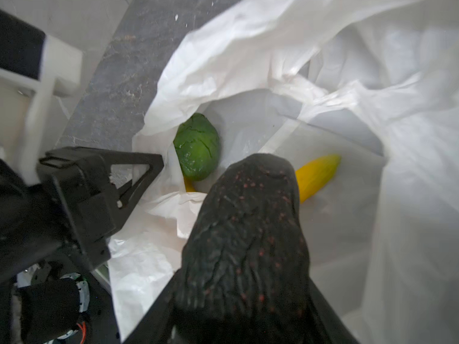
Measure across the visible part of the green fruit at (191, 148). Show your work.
Actual span ~ 4.8 cm
Opposite edges: (176, 153), (219, 140)
Apparent span = sqrt((219 - 176)**2 + (153 - 140)**2) = 45 px
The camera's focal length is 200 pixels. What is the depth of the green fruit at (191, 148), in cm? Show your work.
Distance from the camera = focal length * actual span / apparent span = 200 * 4.8 / 45 = 21.3 cm
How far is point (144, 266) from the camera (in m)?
0.154
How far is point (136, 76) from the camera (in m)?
0.361
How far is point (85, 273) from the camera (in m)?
0.283
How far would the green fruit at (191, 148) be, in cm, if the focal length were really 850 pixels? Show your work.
Distance from the camera = focal length * actual span / apparent span = 850 * 4.8 / 45 = 90.7 cm
